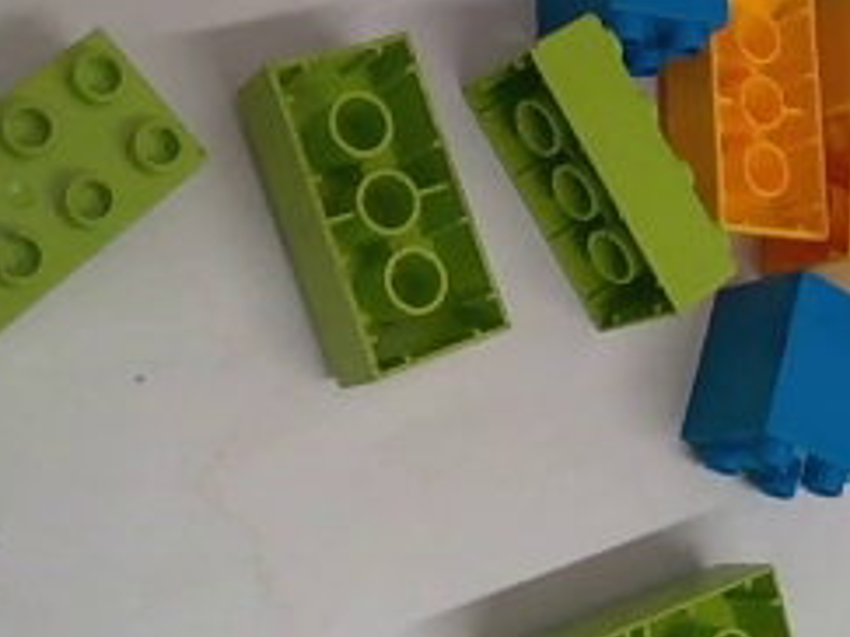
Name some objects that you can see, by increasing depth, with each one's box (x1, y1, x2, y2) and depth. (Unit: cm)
green toy brick: [238, 35, 507, 385], 26.4 cm
green toy brick: [465, 18, 738, 329], 28.0 cm

